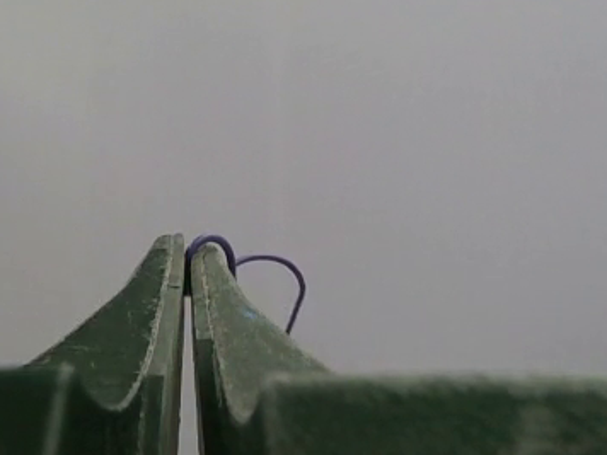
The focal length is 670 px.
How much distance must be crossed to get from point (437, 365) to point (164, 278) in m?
0.60

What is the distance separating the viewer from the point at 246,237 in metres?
0.64

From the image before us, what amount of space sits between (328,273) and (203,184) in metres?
0.14

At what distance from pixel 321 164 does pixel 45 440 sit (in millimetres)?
611

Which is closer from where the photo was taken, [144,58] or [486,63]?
[144,58]

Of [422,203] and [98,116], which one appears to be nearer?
[98,116]

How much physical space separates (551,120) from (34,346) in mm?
536

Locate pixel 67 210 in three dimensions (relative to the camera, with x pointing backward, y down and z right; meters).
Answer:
(-0.610, -0.015, -0.223)

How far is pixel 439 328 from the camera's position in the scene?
26.51 inches

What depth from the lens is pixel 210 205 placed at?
2.058 ft

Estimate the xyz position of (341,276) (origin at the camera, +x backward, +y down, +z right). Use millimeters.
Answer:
(-653, 46, 34)

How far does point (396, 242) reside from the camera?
65.7 centimetres

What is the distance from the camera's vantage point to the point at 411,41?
0.64m

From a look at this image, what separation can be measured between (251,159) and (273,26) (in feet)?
0.41

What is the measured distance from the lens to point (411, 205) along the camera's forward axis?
65.5cm

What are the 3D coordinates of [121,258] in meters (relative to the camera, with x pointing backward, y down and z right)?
(-0.621, 0.030, -0.172)

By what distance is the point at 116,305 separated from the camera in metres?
0.10

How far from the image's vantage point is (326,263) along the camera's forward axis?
649 mm

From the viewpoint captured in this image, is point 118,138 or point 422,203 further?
point 422,203

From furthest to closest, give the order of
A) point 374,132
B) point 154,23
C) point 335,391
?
point 374,132 → point 154,23 → point 335,391

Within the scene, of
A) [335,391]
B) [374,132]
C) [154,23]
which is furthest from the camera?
[374,132]

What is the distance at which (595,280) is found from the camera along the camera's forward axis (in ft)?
2.27

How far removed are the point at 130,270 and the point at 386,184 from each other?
254 mm
